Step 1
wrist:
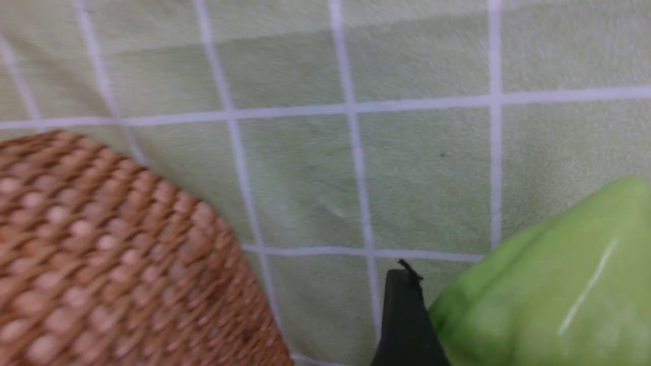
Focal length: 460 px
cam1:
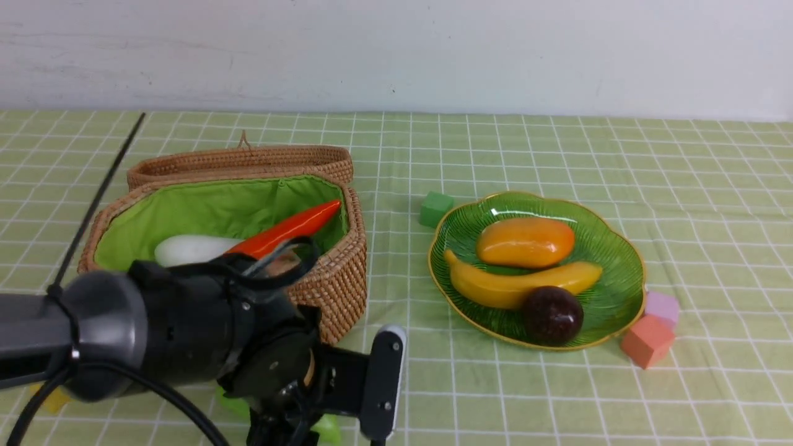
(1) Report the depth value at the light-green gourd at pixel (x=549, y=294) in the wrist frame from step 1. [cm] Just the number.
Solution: 11.7
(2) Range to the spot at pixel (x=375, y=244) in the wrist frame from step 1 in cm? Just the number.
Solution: 14.9
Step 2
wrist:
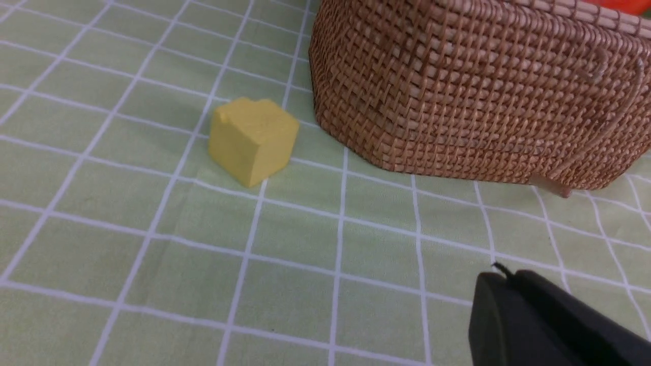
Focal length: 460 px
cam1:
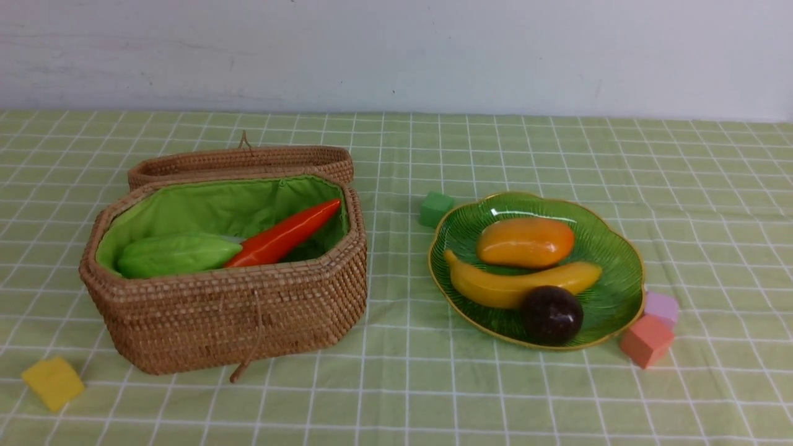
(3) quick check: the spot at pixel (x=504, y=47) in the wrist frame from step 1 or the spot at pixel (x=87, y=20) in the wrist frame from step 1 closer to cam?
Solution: spot at pixel (x=504, y=47) in the wrist frame from step 1
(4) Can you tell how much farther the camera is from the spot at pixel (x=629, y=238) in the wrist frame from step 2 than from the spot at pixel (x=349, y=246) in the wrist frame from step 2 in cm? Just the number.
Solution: 7.9
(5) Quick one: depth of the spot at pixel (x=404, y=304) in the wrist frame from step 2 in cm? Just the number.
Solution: 23.7
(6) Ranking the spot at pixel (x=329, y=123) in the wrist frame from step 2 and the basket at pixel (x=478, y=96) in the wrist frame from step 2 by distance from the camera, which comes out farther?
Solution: spot at pixel (x=329, y=123) in the wrist frame from step 2
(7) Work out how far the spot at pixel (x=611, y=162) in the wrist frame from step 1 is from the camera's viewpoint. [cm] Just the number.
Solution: 11.9
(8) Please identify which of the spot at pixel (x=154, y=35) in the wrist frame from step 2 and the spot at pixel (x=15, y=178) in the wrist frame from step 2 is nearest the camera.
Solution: spot at pixel (x=15, y=178) in the wrist frame from step 2
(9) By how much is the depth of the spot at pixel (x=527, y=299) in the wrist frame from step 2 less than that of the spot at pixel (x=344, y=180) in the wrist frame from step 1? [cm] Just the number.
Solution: 4.3
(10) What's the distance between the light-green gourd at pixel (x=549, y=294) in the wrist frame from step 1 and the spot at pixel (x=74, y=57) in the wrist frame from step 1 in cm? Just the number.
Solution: 16.0
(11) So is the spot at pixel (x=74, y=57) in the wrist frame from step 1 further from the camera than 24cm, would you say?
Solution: no
